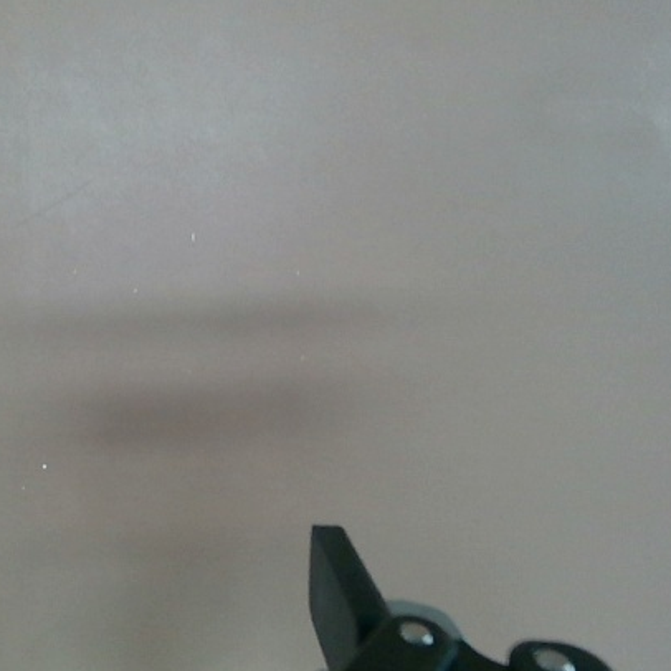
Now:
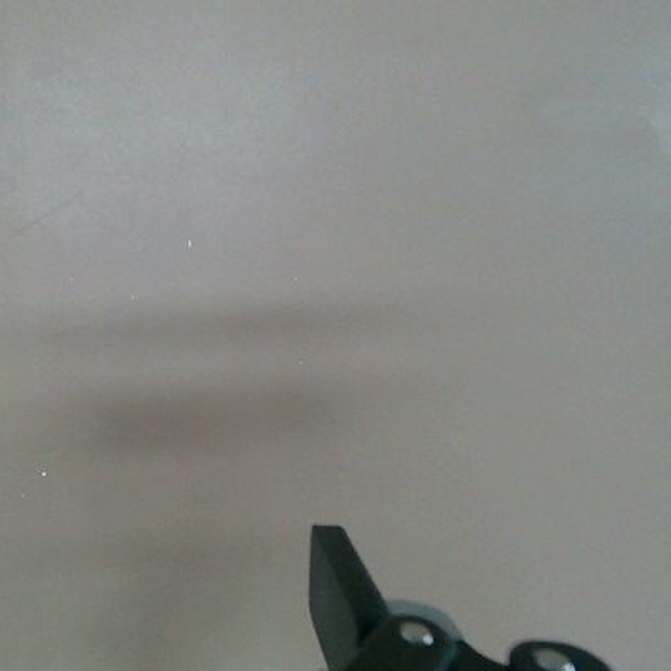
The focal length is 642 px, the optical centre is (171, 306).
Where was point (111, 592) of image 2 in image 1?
[110, 585]
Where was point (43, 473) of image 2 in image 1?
[44, 466]
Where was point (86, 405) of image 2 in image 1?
[88, 398]
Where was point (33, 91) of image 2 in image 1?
[38, 82]
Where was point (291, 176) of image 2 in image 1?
[296, 170]
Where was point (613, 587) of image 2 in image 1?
[610, 583]
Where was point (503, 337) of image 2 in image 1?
[504, 334]
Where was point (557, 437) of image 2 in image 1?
[557, 434]
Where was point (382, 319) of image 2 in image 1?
[385, 315]
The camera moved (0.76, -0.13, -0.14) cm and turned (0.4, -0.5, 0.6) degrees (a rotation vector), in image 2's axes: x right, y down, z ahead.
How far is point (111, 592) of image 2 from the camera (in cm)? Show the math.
Match in image 1: (110, 585)
Lens distortion: small
Corrected for the turn = (110, 585) rotated by (-0.4, 0.5, -0.6) degrees = (118, 591)
Parallax in x = 118 - 111 = 7 px, too small to triangulate
Depth ≈ 60.8 cm
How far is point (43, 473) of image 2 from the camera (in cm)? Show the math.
Match in image 1: (44, 466)
Lens distortion: small
Corrected for the turn = (44, 466) rotated by (-0.4, 0.5, -0.6) degrees = (51, 472)
Parallax in x = 51 - 43 = 8 px, too small to triangulate
Depth ≈ 59.0 cm
